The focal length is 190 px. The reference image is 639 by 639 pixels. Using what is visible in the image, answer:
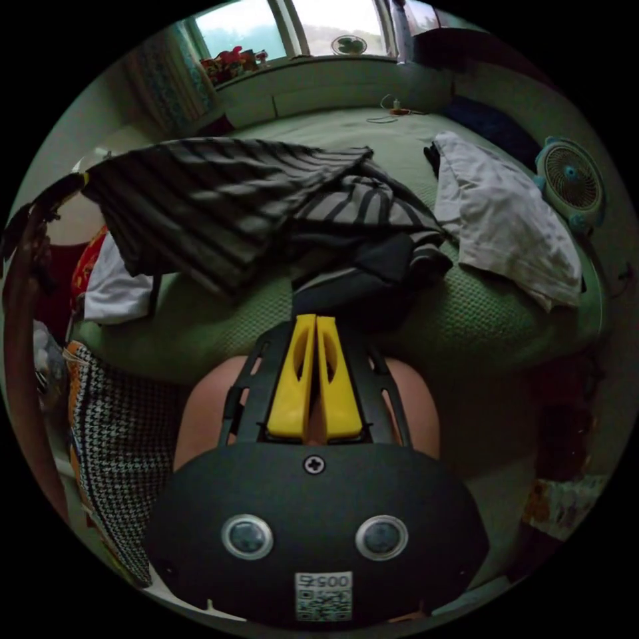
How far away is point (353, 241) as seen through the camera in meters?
0.199

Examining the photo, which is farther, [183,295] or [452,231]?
[183,295]

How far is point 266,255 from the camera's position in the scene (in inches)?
9.77

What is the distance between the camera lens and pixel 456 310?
194mm

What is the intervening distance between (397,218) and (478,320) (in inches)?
6.41

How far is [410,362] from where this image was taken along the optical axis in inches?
8.48

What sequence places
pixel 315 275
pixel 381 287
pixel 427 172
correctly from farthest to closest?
pixel 427 172 > pixel 315 275 > pixel 381 287

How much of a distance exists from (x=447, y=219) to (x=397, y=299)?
16.8 cm

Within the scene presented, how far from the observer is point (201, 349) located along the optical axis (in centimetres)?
25.9

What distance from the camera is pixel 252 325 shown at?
24.2 centimetres

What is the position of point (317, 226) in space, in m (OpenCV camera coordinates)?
(-0.004, -0.117, 0.211)

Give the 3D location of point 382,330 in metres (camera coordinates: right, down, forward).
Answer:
(0.072, 0.010, 0.211)

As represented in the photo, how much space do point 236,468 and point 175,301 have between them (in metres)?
0.353

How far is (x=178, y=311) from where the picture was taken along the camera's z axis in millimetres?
278

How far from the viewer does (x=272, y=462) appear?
0.044 m

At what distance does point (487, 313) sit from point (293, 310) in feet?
0.831

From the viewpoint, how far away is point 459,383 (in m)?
0.206

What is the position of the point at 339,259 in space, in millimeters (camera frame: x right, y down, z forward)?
(21, -75, 213)

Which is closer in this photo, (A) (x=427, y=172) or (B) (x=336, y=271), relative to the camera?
(B) (x=336, y=271)

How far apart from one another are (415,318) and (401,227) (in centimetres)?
10.7

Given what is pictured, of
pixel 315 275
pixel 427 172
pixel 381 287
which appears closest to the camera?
pixel 381 287

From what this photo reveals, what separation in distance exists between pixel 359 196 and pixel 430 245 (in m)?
0.112
